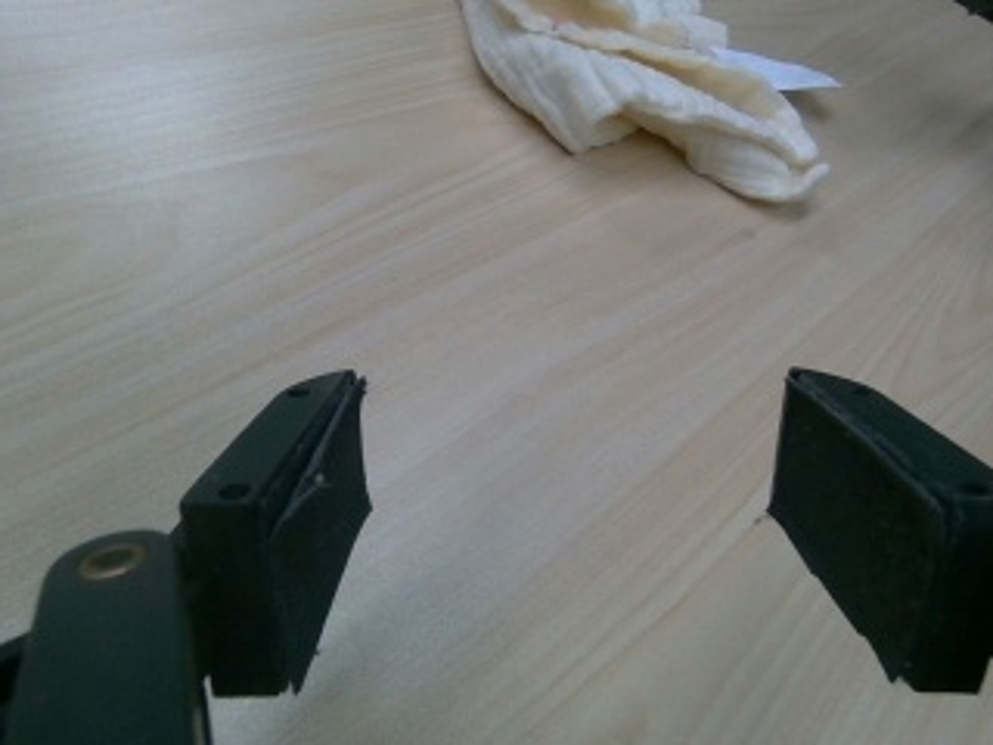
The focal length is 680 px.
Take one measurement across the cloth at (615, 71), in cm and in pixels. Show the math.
Actual size ≈ 14.4 cm
Edges: (471, 34), (798, 118)
Size in pixels = √((798 - 471)² + (118 - 34)²) = 338 px
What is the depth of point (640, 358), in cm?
20.6
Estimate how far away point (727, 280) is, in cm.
23.7
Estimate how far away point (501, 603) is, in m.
0.153
